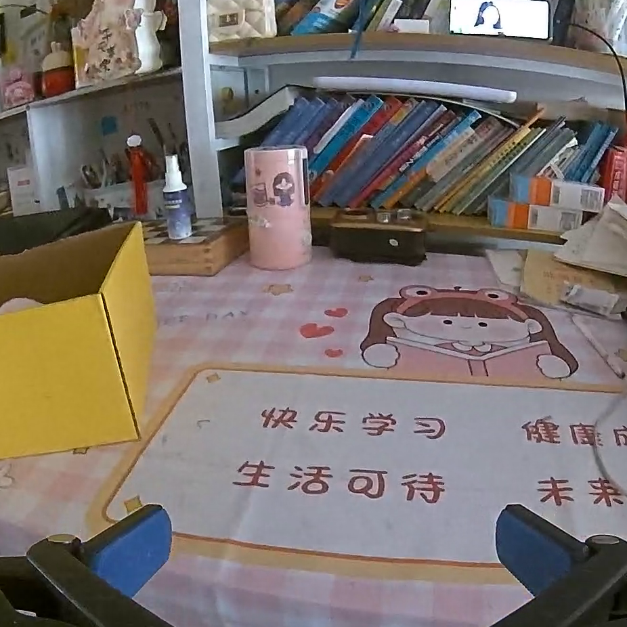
Which way along the image's horizontal axis does the pink cylinder need to go to meet the phone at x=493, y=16? Reply with left or right.
=> Right.
Is the pink cylinder under 4.3 cm across? (Y/N)
=> N.
Which vertical direction in the frame gets the pink cylinder over to the phone?
=> Up.
